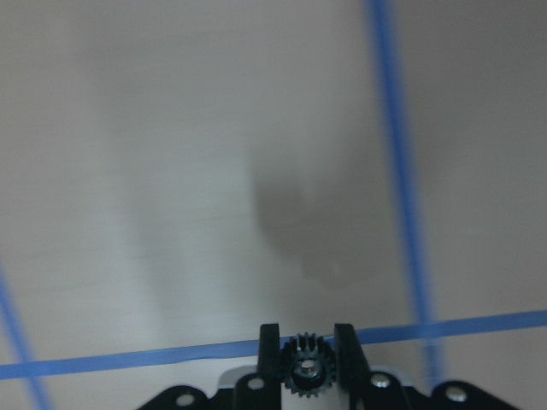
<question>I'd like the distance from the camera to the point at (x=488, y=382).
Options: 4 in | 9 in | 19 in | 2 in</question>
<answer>9 in</answer>
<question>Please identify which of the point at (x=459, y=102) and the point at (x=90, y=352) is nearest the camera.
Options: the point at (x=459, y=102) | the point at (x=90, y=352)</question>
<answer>the point at (x=459, y=102)</answer>
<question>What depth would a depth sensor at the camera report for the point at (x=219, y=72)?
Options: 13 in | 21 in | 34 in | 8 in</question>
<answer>8 in</answer>
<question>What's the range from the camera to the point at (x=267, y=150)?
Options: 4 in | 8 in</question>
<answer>8 in</answer>
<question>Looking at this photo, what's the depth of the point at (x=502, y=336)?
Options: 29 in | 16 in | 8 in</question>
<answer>8 in</answer>
